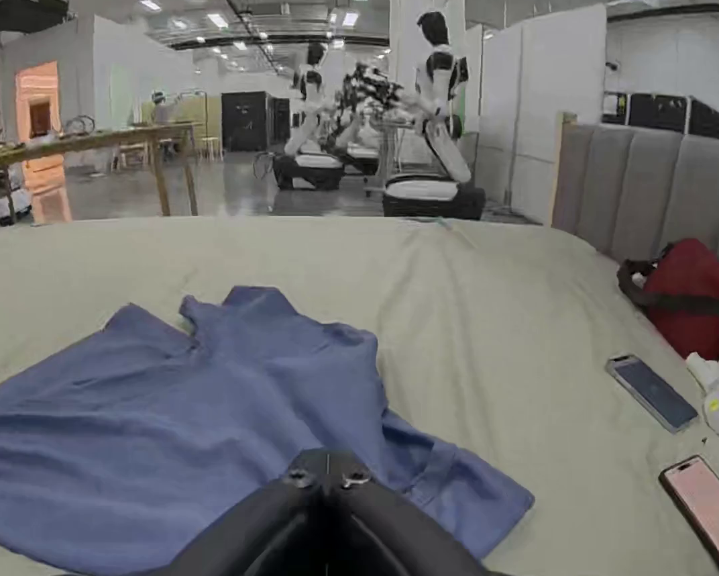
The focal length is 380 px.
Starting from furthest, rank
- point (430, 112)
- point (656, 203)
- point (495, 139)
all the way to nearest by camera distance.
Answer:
1. point (495, 139)
2. point (430, 112)
3. point (656, 203)

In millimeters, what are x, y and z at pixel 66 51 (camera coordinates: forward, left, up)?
(4664, 5280, 4410)

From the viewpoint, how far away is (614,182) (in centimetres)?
87.2

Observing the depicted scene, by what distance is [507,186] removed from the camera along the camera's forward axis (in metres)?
3.463

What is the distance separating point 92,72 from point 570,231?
298.64 inches

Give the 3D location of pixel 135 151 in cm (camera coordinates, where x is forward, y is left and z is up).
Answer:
(595.1, 411.7, 256.2)

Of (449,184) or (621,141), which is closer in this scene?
(621,141)

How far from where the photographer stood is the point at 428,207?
2.536 metres

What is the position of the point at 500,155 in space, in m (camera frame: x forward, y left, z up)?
(3.530, -1.431, 1.322)

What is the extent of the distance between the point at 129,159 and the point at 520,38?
6564 millimetres

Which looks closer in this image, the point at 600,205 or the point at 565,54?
the point at 600,205

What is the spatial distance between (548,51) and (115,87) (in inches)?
288.10

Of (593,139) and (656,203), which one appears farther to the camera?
(593,139)

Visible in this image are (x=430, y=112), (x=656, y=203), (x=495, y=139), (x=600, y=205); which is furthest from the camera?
(x=495, y=139)

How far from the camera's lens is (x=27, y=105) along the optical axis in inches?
200.58

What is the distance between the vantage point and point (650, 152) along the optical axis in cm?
72.8

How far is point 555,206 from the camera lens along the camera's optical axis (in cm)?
113.4

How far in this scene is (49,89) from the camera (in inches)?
200.01

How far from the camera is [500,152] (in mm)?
3526

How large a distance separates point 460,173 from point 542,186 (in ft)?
2.965

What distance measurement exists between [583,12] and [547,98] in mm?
804

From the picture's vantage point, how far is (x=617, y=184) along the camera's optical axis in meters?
0.861

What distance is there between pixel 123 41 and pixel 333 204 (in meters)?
6.445
